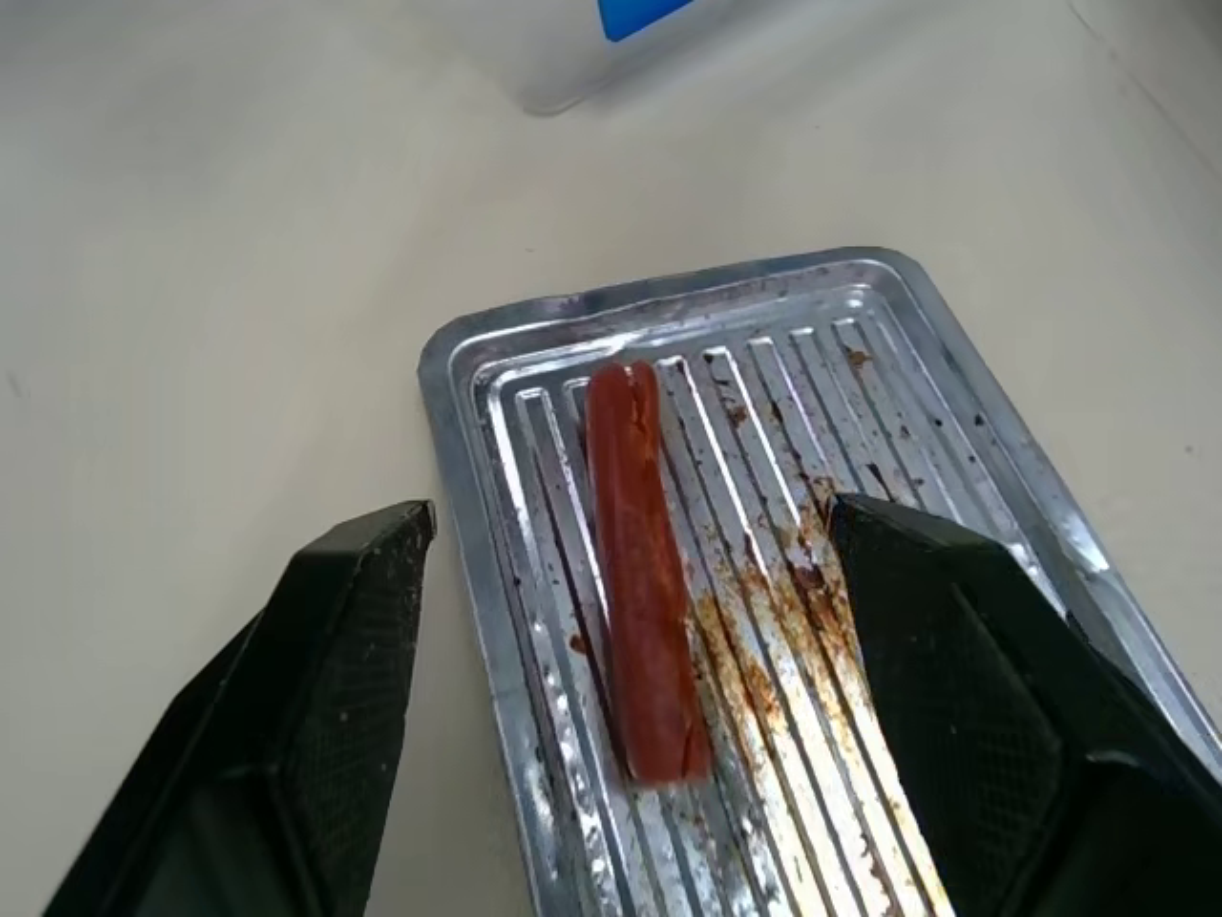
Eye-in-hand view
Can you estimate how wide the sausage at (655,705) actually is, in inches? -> 0.6 in.
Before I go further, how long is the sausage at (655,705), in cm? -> 9.1 cm.
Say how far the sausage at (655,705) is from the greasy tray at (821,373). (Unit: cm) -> 9.5 cm.
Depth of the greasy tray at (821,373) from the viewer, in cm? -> 19.2 cm.
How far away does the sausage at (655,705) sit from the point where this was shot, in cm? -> 14.6 cm.
